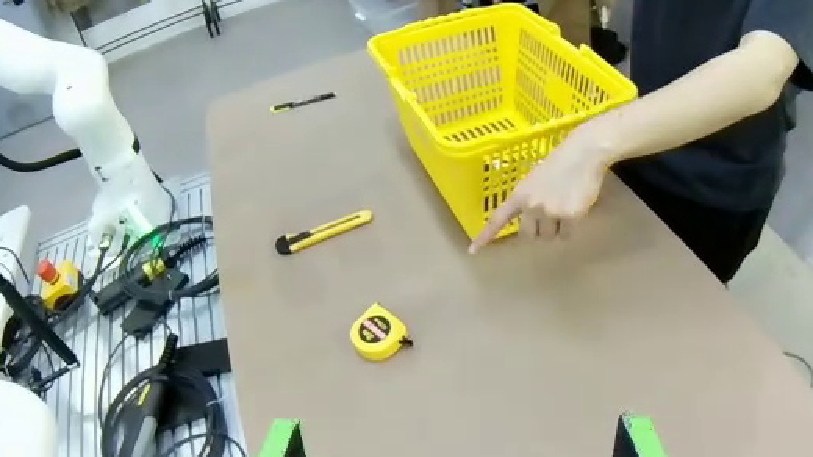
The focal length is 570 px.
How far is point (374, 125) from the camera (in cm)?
98.3
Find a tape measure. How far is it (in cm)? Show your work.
Location: (380, 331)
Endpoints: (359, 355), (398, 316)
Size in pixels = √((398 - 359)² + (355 - 316)²) = 55 px
True size ≈ 6.3 cm
Distance from the camera = focal length × true size / size in pixels = 570 × 6.3 / 55 = 65.3 cm
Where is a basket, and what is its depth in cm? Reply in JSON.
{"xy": [535, 140], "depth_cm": 61.4}
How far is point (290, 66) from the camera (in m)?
2.993
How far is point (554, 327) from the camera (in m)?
0.646
